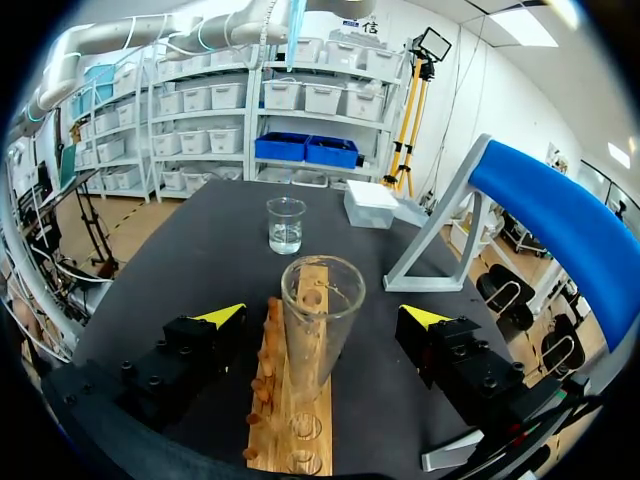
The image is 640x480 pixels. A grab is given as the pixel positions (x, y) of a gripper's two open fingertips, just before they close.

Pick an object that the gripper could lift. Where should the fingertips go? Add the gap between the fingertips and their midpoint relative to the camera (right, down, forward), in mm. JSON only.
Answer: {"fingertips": [[261, 220], [310, 222]], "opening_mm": 85, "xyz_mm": [-67, -21, 359]}

